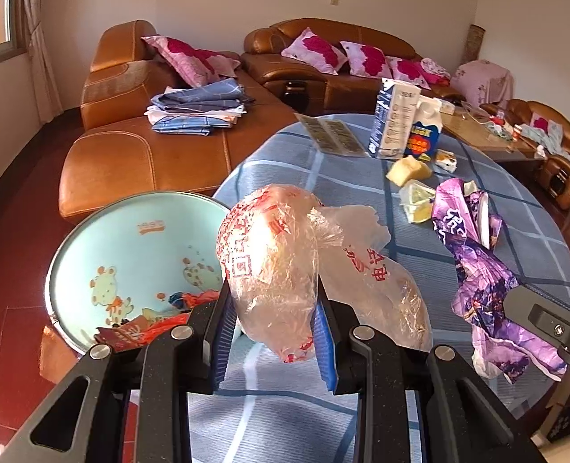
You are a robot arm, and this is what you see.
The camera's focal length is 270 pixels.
1. Looking at this photo, what's the depth of the spot at pixel (329, 312) (inches)?
3.5 inches
2. Of the light blue trash bin at (128, 250) and the spot at pixel (79, 409), which lies nearer to the camera?
the spot at pixel (79, 409)
3. How far off is the spot at pixel (474, 36) from whoever took this picture (inches)?
103.6 inches
4. From the camera, how far is the yellow sponge at (407, 170) (inches)?
13.9 inches
5. How far away from the viewer does the spot at pixel (205, 203) sit (inches)?
12.0 inches
6. What is the direct line distance between the light blue trash bin at (128, 250) and the yellow sponge at (407, 170) (inches)?
15.7 inches
